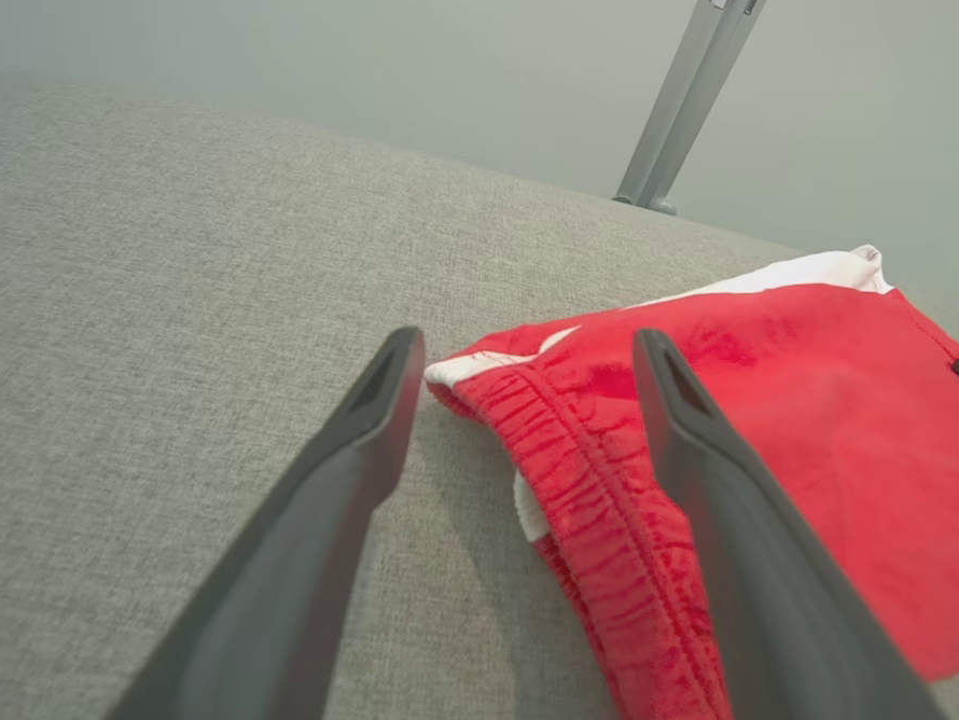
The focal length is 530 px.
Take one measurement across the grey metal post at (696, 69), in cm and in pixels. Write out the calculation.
Physical size ≈ 5.8 cm
Opposite edges: (673, 59), (724, 81)
Apparent size = √((724 − 673)² + (81 − 59)²) = 56 px
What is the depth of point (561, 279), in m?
0.24
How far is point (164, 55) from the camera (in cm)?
50.0
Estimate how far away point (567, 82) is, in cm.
52.9
